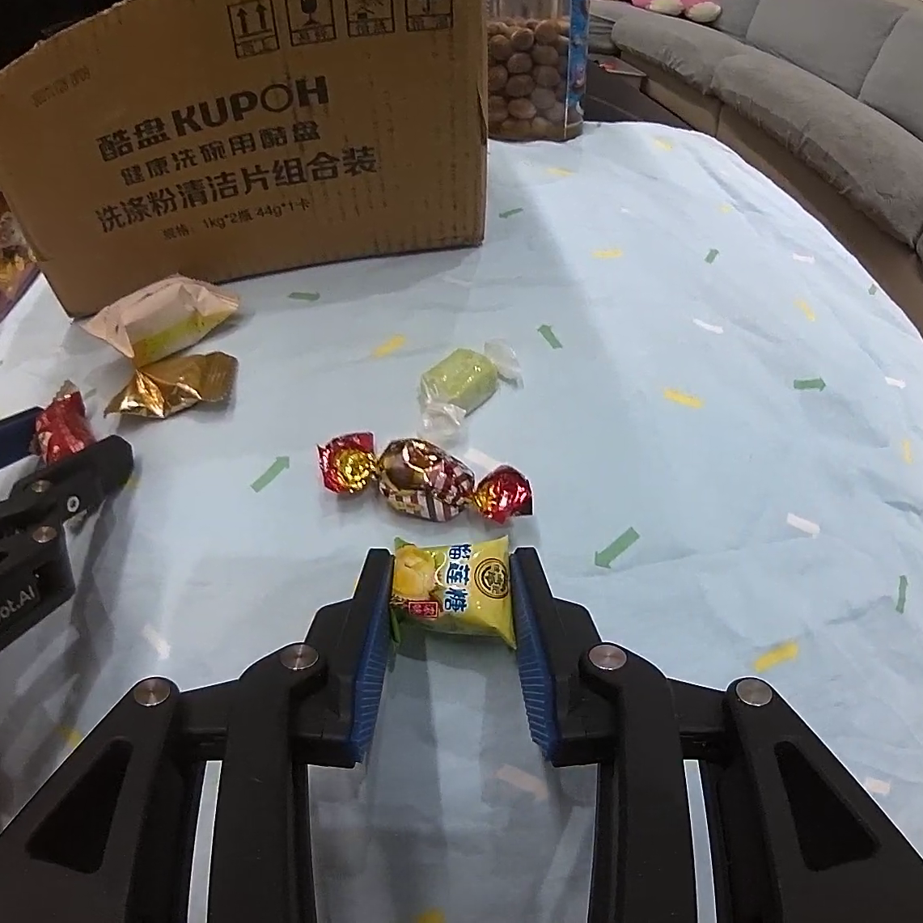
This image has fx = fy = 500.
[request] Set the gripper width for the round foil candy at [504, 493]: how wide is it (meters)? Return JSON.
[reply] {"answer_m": 0.017}
